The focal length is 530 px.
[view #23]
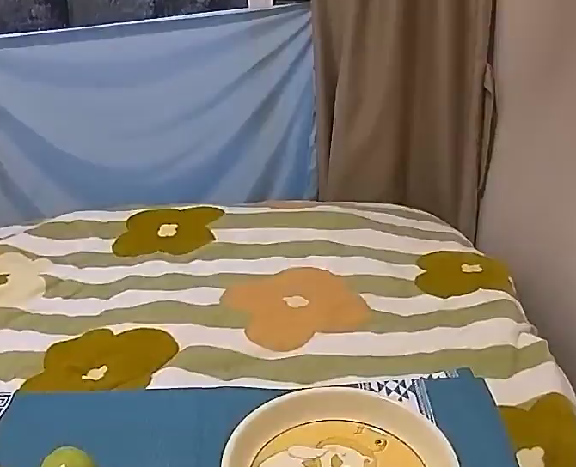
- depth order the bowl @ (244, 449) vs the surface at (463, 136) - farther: The surface at (463, 136).
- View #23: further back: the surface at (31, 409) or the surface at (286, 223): The surface at (286, 223).
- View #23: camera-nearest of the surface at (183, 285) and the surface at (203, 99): The surface at (183, 285).
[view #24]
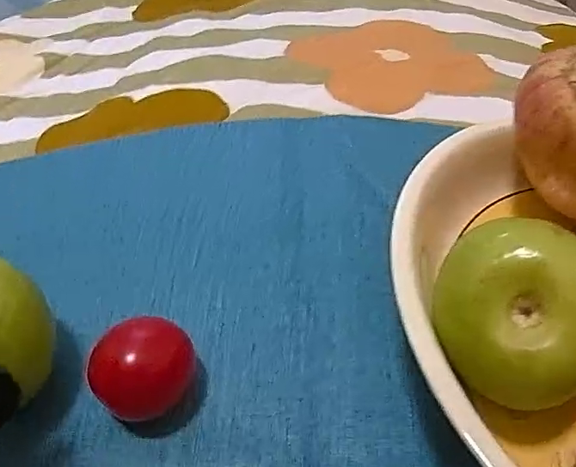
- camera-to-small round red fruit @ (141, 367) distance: 0.14 m.
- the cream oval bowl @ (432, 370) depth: 0.12 m.
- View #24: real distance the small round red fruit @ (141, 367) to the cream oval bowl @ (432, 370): 0.08 m.
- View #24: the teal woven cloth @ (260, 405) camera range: 0.15 m.
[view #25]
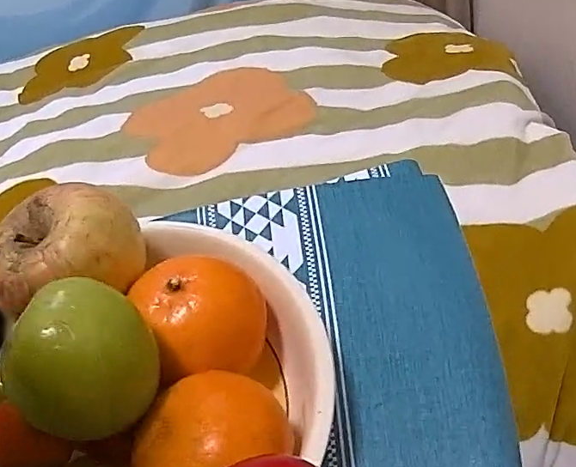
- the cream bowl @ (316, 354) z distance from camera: 0.19 m.
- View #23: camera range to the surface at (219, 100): 1.65 m.
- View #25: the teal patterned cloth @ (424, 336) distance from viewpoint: 0.22 m.
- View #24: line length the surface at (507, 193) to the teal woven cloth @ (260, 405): 0.13 m.
